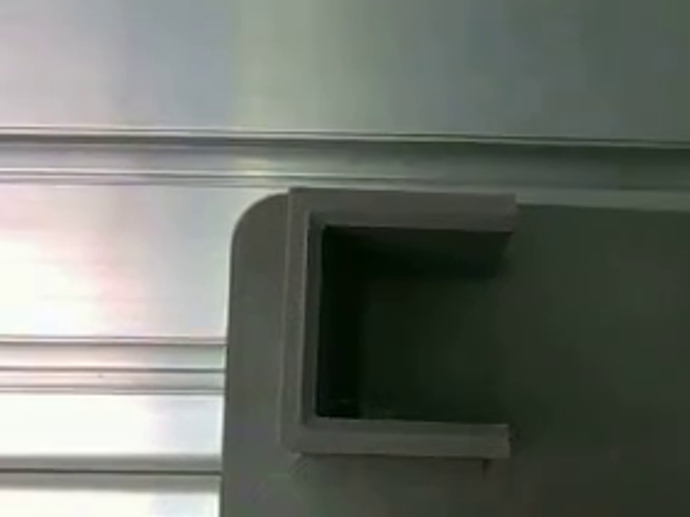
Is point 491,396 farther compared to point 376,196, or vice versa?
point 491,396

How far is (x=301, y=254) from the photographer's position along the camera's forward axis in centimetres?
14.3

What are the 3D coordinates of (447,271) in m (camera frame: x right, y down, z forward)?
(0.018, 0.003, 0.173)

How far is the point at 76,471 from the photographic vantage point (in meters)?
0.183

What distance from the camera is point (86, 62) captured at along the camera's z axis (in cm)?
19.7

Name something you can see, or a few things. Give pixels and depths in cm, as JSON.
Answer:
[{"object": "slatted aluminium table", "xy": [376, 47], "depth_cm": 19.4}]

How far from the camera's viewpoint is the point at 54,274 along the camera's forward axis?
18.8cm

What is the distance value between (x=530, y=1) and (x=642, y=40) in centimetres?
2.3

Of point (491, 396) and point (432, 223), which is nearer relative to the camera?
point (432, 223)

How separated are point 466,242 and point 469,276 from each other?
1.02 inches

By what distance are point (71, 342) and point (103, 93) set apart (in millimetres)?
48

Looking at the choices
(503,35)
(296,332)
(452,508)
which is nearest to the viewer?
(296,332)

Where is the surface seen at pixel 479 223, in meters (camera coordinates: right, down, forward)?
(0.020, -0.005, 0.143)

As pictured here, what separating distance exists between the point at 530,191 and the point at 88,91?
0.087 m

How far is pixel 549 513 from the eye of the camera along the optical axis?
0.557ft

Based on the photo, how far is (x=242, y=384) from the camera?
0.585 feet

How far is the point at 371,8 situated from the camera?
0.642 ft

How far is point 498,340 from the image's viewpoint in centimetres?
17.7
